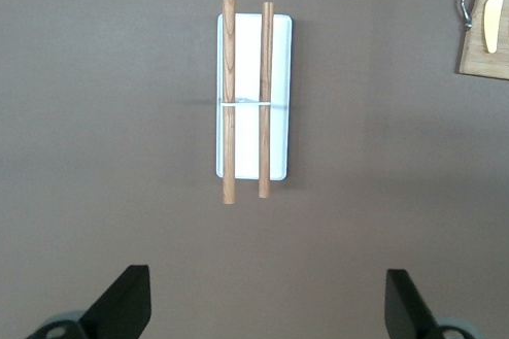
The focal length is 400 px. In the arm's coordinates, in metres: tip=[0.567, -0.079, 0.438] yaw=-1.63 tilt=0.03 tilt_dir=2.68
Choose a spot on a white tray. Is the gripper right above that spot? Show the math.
White tray: pixel (247, 23)
Spot straight below the gripper: (291, 147)
Gap right in the image ~ -0.056 m
Gap up in the image ~ 0.178 m
Image right, in the arm's axes = (cos(yaw), sin(yaw)) = (cos(-1.63), sin(-1.63)) = (-0.059, -0.998)
Image up, in the arm's axes = (-sin(yaw), cos(yaw)) = (0.998, -0.059)
Move = gap right * image right + gap up * image up = -0.056 * (-0.059, -0.998) + 0.178 * (0.998, -0.059) = (0.181, 0.045) m
Target = tip + move = (0.567, -0.079) + (0.181, 0.045) = (0.748, -0.034) m
Length of the move = sqrt(0.181**2 + 0.045**2) = 0.187 m
Lined up (within 0.02 m)? 0.187 >= 0.02, so no
